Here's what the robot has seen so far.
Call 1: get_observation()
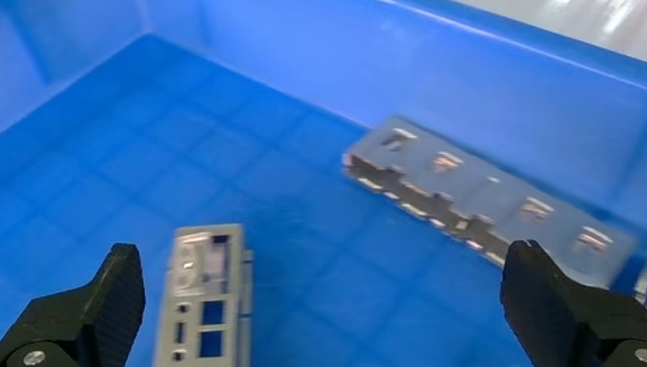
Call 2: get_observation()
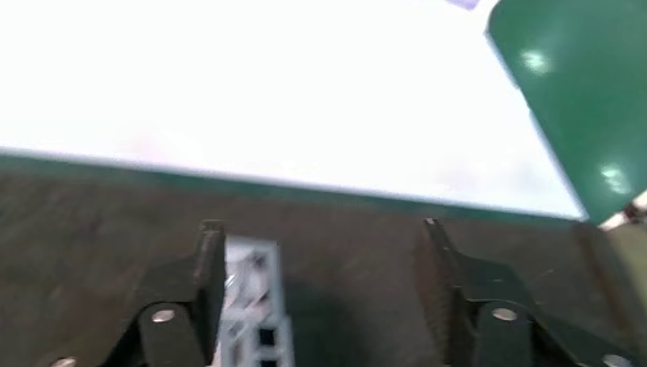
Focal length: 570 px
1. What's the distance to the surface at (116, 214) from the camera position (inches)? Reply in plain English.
Measured from the camera, the surface at (116, 214) is 8.8 inches away.
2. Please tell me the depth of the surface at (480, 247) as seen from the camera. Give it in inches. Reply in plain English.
The camera is separated from the surface at (480, 247) by 11.7 inches.
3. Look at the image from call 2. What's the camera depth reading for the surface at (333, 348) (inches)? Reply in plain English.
Relative to the camera, the surface at (333, 348) sits at a depth of 8.9 inches.
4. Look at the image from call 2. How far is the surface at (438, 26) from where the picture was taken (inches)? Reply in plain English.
By my estimate, the surface at (438, 26) is 26.6 inches from the camera.
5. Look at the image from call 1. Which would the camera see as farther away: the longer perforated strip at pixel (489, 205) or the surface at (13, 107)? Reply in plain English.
Comparing the longer perforated strip at pixel (489, 205) with the surface at (13, 107), the object at greater depth is the surface at (13, 107).
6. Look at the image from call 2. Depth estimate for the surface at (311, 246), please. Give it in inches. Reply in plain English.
The depth of the surface at (311, 246) is 10.0 inches.
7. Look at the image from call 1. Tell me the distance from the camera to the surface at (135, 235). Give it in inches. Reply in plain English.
The distance from the camera to the surface at (135, 235) comes out to 10.4 inches.
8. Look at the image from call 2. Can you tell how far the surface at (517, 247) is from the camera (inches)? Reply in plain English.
Along the camera's viewing axis, the surface at (517, 247) is 12.1 inches out.
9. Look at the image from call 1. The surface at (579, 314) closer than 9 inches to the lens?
Yes.
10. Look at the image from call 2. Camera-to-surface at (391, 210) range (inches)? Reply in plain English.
The image puts the surface at (391, 210) at a depth of 11.4 inches.
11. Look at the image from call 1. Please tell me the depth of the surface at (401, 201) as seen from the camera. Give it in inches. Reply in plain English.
Relative to the camera, the surface at (401, 201) sits at a depth of 10.4 inches.
